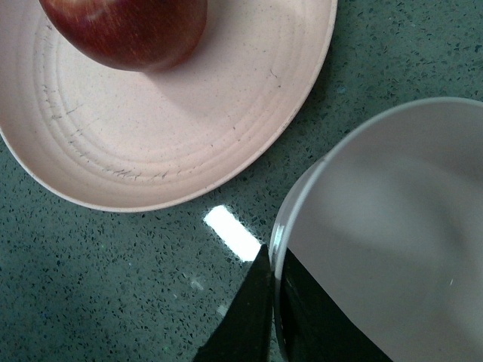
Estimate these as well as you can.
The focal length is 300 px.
- How much up-down offset separates the apple from the TCP's approach line in the tool frame? Answer in a sentence.
- In the gripper frame, the vertical correction needed to align with the apple is 60 millimeters up.
- Measure the sideways offset of the apple from the jaws. Answer in a sentence.
- The side offset from the fingertips to the apple works out to 55 millimeters to the left.
- How far should the end effector advance along its axis to be level with the apple? Answer in a sentence.
- The approach depth from the fingertips to the apple is about 78 millimeters.
